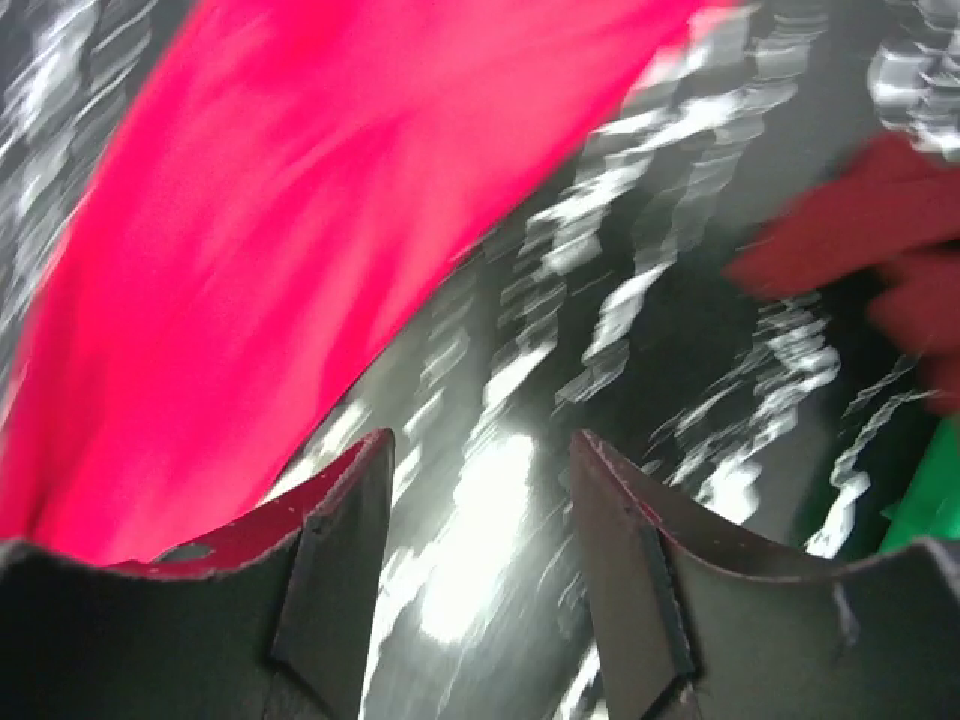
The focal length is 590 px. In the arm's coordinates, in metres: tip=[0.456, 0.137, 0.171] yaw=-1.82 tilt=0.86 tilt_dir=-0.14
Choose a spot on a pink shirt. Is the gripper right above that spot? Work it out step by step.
Pink shirt: at (300, 225)
Going straight down, the gripper lands at: (524, 398)
Gap right in the picture ≈ -0.114 m
Gap up in the picture ≈ 0.092 m
Picture right, in the arm's axes = (cos(yaw), sin(yaw)) = (cos(-1.82), sin(-1.82)) = (-0.247, -0.969)
Picture up, in the arm's axes = (-sin(yaw), cos(yaw)) = (0.969, -0.247)
Move = gap right × picture right + gap up × picture up = -0.114 × (-0.247, -0.969) + 0.092 × (0.969, -0.247) = (0.117, 0.088) m
Target = tip + move = (0.456, 0.137) + (0.117, 0.088) = (0.573, 0.225) m
Distance to move = √(0.117² + 0.088²) = 0.146 m
Lined up (within 0.02 m)? 0.146 ≥ 0.02, so no
